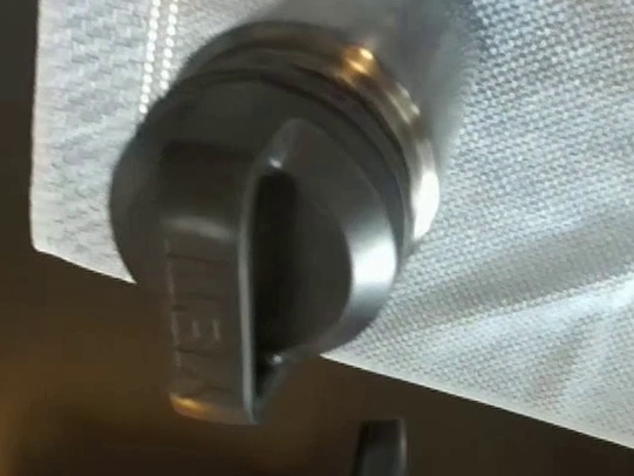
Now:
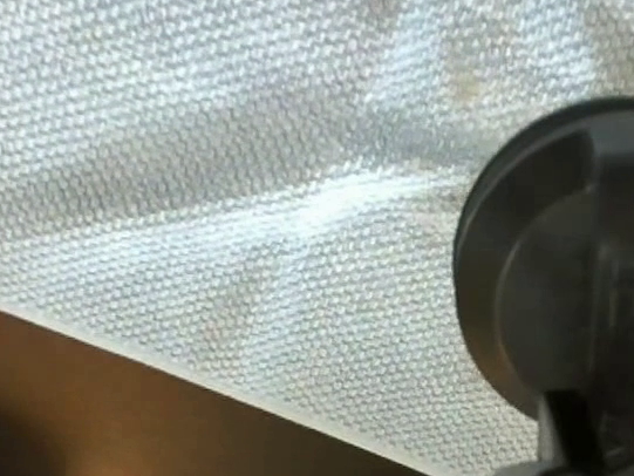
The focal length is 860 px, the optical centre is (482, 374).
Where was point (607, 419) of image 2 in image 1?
moved
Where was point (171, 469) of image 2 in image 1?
out of view
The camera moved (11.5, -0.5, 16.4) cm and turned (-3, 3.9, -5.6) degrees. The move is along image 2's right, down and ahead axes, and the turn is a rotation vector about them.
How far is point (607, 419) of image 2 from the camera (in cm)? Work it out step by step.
Match in image 1: it moved, so can't triangulate
Estimated depth ≈ 16.0 cm
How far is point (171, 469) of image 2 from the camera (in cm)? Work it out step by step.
Match in image 1: out of view, so can't triangulate
Estimated depth ≈ 40.4 cm
